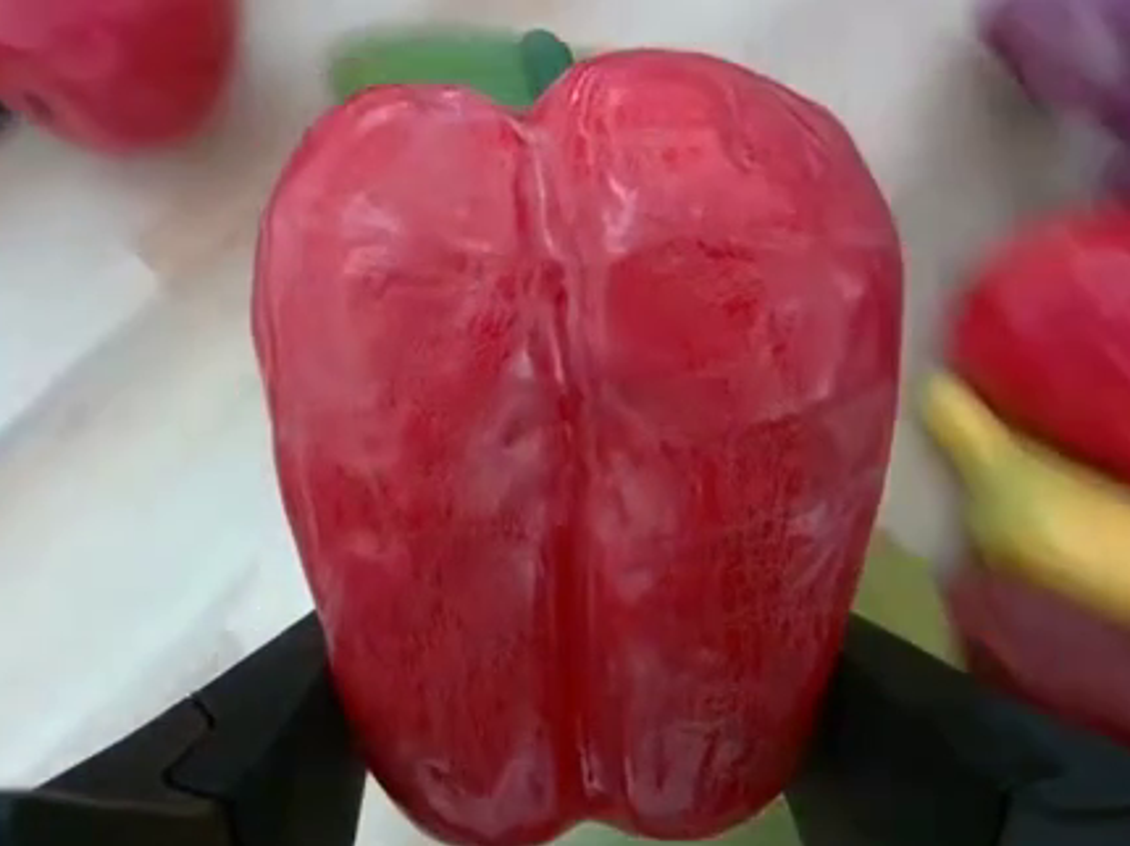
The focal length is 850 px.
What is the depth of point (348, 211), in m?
0.073
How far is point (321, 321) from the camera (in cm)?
7.3
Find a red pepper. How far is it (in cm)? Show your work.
Pixel: (582, 432)
Edges: (277, 468), (891, 431)
Apparent size = √((891 − 277)² + (468 − 431)²) = 615 px
Real size ≈ 5.6 cm
Distance from the camera = focal length × real size ÷ apparent size = 850 × 5.6 ÷ 615 = 7.7 cm
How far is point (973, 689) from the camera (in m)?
0.076
